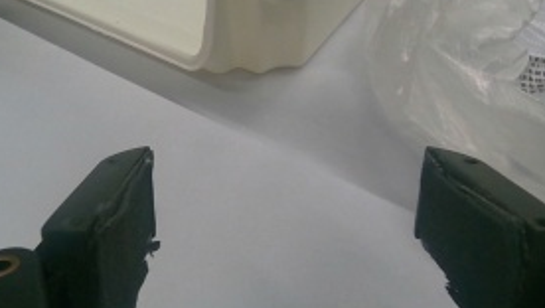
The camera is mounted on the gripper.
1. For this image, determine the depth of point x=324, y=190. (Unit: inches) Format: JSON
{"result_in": 7.3}
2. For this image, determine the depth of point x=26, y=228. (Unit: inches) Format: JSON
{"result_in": 7.1}
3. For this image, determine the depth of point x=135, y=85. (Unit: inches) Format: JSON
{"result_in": 9.0}
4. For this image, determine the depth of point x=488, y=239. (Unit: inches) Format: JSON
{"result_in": 3.0}
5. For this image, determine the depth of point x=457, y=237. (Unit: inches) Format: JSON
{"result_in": 3.3}
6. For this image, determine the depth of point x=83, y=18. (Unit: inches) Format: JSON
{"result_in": 9.1}
